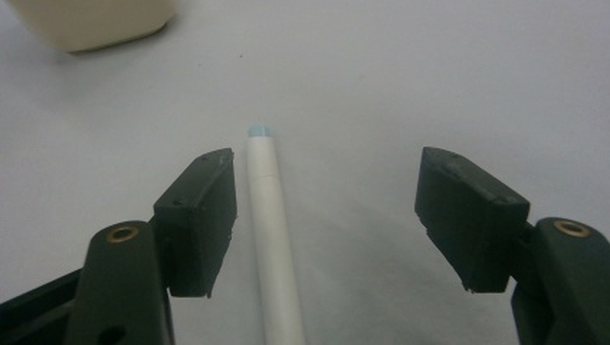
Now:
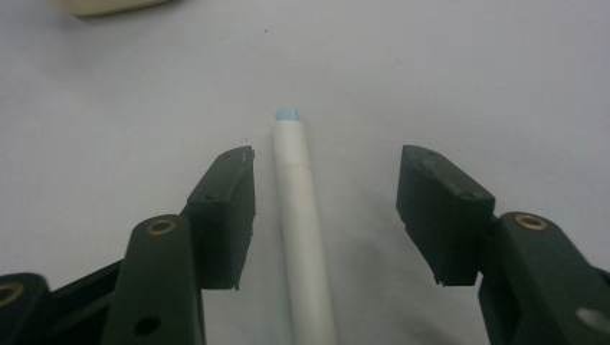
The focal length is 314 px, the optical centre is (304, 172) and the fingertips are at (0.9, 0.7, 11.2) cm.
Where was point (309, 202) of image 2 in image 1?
[278, 211]
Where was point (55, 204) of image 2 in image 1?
[49, 224]
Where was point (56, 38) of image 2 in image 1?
[51, 73]
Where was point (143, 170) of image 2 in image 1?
[129, 189]
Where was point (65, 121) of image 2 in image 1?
[59, 148]
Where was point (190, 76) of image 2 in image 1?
[173, 101]
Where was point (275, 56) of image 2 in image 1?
[250, 78]
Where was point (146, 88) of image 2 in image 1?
[132, 114]
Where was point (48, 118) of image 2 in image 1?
[43, 146]
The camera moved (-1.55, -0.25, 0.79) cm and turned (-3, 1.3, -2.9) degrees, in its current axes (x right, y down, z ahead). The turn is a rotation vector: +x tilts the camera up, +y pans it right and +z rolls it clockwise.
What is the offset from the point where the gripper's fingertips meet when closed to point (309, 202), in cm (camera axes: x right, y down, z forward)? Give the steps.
In image 1: (278, 211)
Lens distortion: small
Without the rotation = (278, 211) rotated by (3, -1.3, 2.9) degrees = (269, 193)
Disparity in x = 269 − 309 = -40 px
Pixels from centre = 269 − 304 = -35 px
Depth = (focal length × move right − pixels from centre × move ahead) ÷ disparity = (314 × (-1.55) − (-35) × 0.79) ÷ (-40) = (-486.7 − (-27.65)) ÷ (-40) = -459.05 ÷ (-40) = 11.5 cm
Right of the camera = (x − centre x) × depth ÷ focal length = (309 − 304) × 11.5 ÷ 314 = 0.2 cm
Down from the camera = (y − centre y) × depth ÷ focal length = (202 − 172) × 11.5 ÷ 314 = 1.1 cm
From the fingertips = (right, down, depth) − fingertips = (0.2, 1.1, 11.5) − (0.9, 0.7, 11.2) = (-0.7, 0.4, 0.3) cm
Between the fingers? yes
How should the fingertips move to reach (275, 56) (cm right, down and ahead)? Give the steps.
In image 1: (250, 78)
Lens distortion: small
Without the rotation = (250, 78) rotated by (3, -1.3, 2.9) degrees = (247, 56)
Disparity in x = 247 − 275 = -28 px
Pixels from centre = 247 − 304 = -57 px
Depth = (focal length × move right − pixels from centre × move ahead) ÷ disparity = (314 × (-1.55) − (-57) × 0.79) ÷ (-28) = (-486.7 − (-45.03)) ÷ (-28) = -441.67 ÷ (-28) = 15.8 cm
Right of the camera = (x − centre x) × depth ÷ focal length = (275 − 304) × 15.8 ÷ 314 = -1.5 cm
Down from the camera = (y − centre y) × depth ÷ focal length = (56 − 172) × 15.8 ÷ 314 = -5.8 cm
From the fingertips = (right, down, depth) − fingertips = (-1.5, -5.8, 15.8) − (0.9, 0.7, 11.2) = (-2.4, -6.5, 4.6) cm
Between the fingers? no
